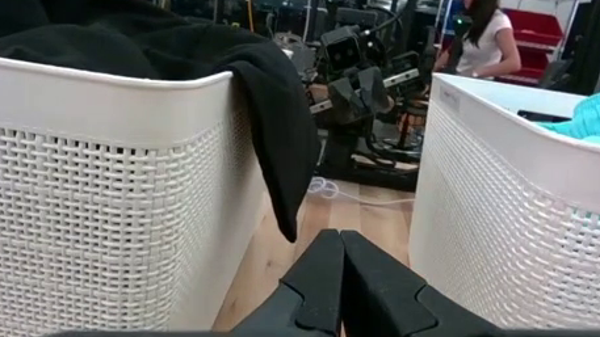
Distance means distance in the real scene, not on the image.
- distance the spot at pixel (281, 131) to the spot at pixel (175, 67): 8.9 centimetres
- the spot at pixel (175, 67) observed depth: 29.1 centimetres
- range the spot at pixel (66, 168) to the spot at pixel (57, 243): 3.8 centimetres
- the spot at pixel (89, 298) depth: 20.6 centimetres
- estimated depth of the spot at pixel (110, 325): 21.1 centimetres
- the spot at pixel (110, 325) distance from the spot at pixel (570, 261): 22.8 centimetres
